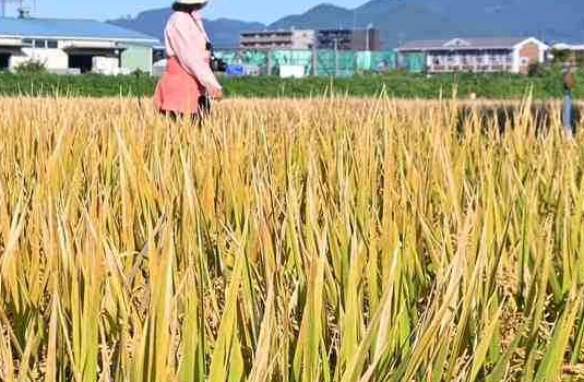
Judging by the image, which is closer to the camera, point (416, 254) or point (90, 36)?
point (416, 254)

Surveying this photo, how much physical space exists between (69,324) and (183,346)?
0.31 metres

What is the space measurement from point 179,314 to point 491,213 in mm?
1094

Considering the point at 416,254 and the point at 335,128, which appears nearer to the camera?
the point at 416,254

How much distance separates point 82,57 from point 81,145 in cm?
6873

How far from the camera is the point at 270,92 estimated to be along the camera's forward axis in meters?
38.6

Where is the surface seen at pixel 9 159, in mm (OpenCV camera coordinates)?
(-866, -95, 4136)

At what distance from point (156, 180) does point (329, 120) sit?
119 inches

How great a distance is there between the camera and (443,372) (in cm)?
204

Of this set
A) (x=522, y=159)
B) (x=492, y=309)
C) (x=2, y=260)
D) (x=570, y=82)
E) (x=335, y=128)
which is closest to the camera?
(x=2, y=260)

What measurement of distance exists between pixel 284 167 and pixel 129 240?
1.27m

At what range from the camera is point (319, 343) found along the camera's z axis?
72.5 inches

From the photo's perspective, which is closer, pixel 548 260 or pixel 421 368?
pixel 421 368

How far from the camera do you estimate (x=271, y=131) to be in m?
5.49

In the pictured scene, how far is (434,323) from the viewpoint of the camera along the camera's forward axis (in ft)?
5.69

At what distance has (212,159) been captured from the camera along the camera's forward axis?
3.75m

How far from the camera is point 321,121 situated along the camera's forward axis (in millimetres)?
6342

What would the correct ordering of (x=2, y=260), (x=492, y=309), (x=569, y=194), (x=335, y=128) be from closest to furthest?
(x=2, y=260)
(x=492, y=309)
(x=569, y=194)
(x=335, y=128)

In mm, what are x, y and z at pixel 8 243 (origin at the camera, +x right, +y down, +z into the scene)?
(-417, 78, 1983)

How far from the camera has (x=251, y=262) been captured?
2220mm

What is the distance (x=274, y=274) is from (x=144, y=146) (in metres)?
2.75

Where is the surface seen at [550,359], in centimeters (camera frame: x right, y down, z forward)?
(43, 28, 221)

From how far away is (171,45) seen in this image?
22.4ft
